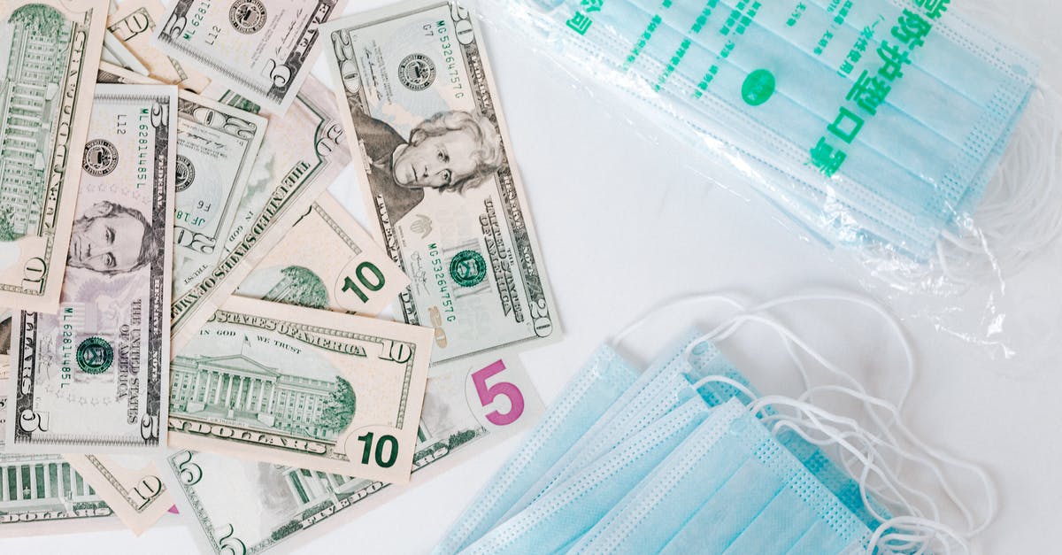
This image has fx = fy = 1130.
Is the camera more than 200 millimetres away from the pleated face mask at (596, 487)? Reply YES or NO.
YES

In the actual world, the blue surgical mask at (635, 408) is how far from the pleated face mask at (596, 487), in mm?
approximately 37 millimetres

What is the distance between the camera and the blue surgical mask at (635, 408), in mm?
approximately 481 millimetres

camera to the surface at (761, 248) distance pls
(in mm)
approximately 492 millimetres

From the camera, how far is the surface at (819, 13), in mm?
approximately 445 millimetres

